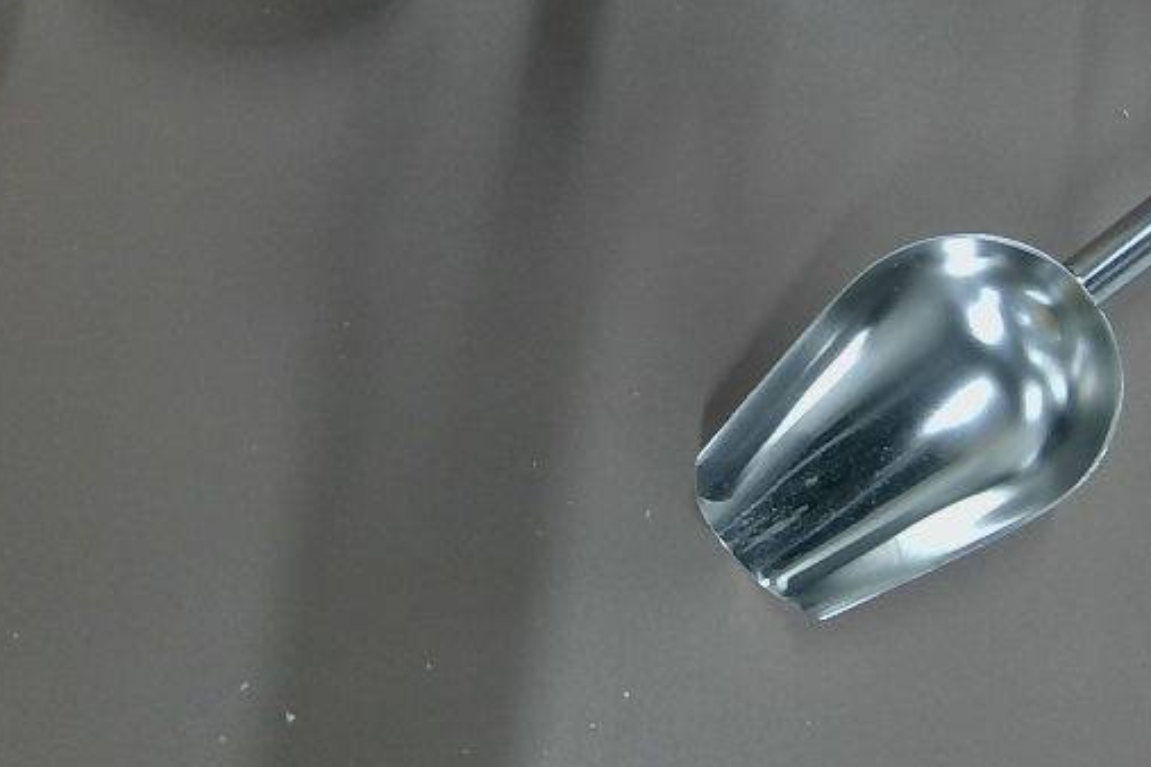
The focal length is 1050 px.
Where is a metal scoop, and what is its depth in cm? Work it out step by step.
Pixel: (945, 405)
Opposite edges: (983, 236), (1095, 461)
Span in the image = sqrt((1095 - 983)**2 + (461 - 236)**2) = 251 px
True span ~ 8.0 cm
Distance = focal length * true span / span in the image = 1050 * 8.0 / 251 = 33.5 cm
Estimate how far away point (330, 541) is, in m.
0.369
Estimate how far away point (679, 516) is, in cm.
37.1
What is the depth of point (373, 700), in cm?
36.7
